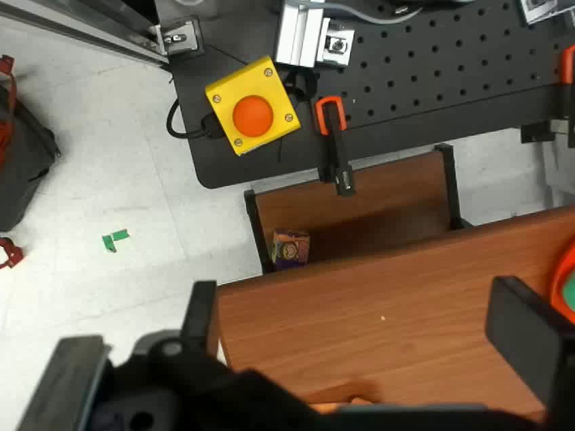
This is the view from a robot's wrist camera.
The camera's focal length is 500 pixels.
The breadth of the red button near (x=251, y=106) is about 43mm.
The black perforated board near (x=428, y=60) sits 524mm from the camera.
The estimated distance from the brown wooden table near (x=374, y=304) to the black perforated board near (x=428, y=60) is 271mm.
